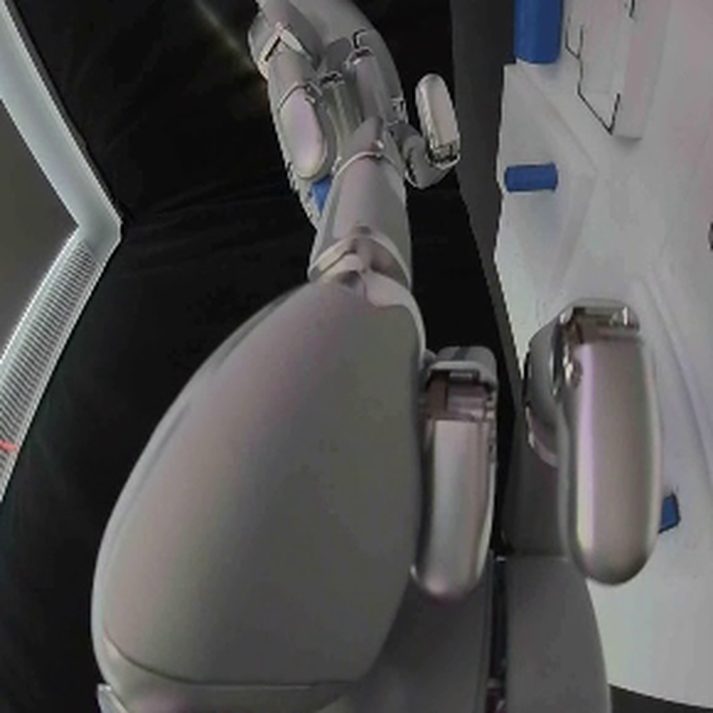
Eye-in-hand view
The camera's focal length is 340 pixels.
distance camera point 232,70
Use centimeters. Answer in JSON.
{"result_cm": 100.0}
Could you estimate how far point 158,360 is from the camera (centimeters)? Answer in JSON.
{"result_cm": 103.6}
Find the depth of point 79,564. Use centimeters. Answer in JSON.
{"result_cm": 73.4}
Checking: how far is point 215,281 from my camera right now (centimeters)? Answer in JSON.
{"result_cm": 113.8}
